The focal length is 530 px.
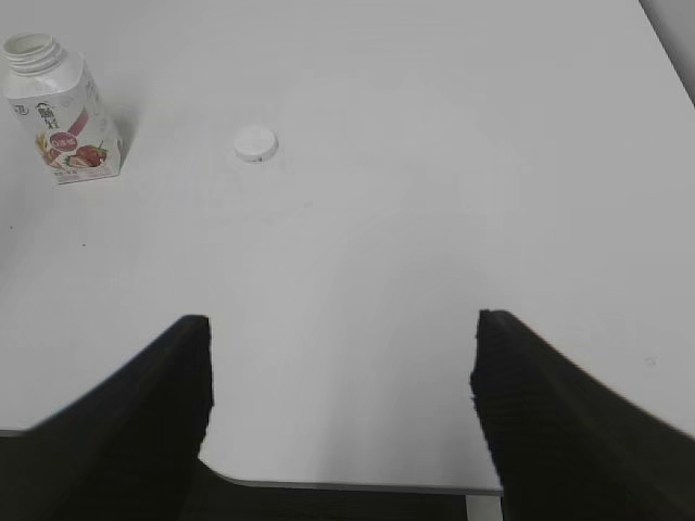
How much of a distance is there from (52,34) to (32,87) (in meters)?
0.249

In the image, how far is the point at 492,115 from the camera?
1.616 ft

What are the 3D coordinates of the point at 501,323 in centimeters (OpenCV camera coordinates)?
(3.1, 1.7, 10.9)

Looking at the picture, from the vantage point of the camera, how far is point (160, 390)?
91 mm

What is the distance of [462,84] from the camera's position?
518mm

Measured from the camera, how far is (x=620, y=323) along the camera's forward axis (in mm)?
373

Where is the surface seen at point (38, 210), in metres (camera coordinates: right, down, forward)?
(-0.248, -0.025, 0.428)

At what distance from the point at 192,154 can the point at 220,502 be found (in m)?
0.278

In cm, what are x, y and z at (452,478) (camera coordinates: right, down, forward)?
(6.0, 14.0, 31.6)

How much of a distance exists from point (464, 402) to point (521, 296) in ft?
0.302

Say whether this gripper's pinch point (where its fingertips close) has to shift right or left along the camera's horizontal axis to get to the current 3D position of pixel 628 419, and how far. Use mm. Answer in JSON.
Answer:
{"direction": "right", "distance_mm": 41}

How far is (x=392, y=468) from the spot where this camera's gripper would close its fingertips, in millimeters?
227

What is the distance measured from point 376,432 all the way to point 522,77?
0.371 m

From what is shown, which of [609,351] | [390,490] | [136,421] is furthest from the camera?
[609,351]

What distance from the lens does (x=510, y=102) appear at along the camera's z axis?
1.651 ft

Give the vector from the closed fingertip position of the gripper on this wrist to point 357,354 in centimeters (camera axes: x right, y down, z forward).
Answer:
(0.6, 5.1, 23.9)

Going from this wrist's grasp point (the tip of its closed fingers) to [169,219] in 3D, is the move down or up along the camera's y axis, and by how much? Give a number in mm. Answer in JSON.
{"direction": "up", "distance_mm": 42}

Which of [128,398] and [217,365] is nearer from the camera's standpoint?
[128,398]

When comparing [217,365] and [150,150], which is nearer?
[217,365]

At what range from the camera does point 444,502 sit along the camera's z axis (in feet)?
1.028

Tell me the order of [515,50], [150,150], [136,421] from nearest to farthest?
[136,421]
[150,150]
[515,50]

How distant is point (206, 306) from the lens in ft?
1.247

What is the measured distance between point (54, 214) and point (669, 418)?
0.462m

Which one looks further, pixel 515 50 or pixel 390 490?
pixel 515 50

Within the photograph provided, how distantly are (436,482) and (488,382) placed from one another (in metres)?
0.232

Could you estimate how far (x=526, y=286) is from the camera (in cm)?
39.1

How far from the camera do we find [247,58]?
1.772ft
